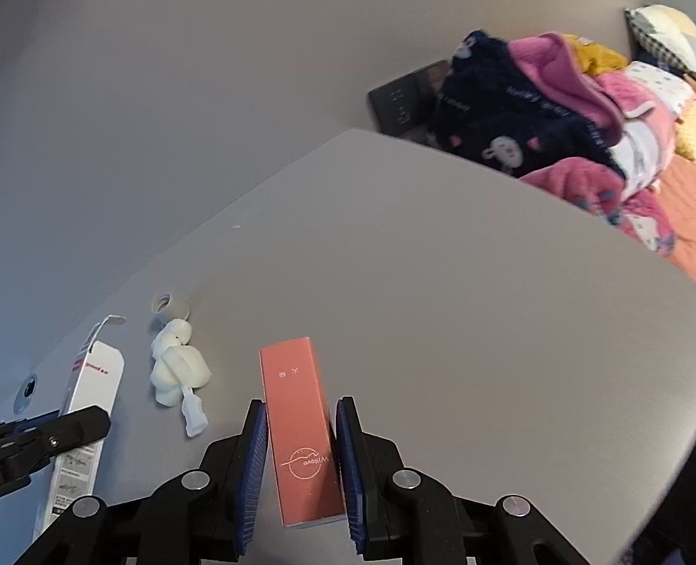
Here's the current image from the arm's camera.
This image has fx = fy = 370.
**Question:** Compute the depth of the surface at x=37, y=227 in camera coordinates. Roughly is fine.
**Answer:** 29 cm

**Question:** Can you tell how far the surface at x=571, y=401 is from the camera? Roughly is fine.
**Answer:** 16 cm

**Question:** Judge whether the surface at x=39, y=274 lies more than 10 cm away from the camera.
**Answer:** Yep

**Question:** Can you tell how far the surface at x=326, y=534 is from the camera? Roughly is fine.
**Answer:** 15 cm

